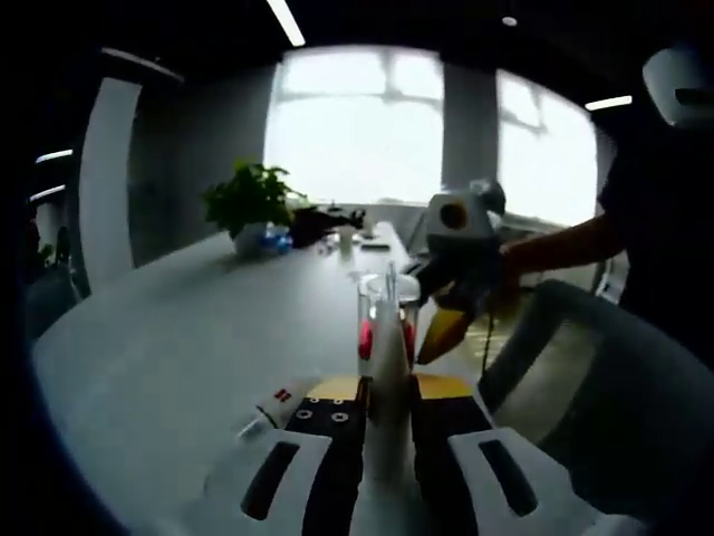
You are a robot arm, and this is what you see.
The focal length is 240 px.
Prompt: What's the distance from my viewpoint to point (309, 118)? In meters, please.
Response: ~1.777m.

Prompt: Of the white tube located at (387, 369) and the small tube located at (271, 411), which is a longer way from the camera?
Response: The small tube.

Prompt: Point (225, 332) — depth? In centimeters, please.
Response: ~34.3cm.

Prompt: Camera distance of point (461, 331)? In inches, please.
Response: ~6.5in.

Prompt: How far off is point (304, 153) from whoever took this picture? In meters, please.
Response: ~1.887m.

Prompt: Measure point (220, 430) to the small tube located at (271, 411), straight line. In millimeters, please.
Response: ~76mm.

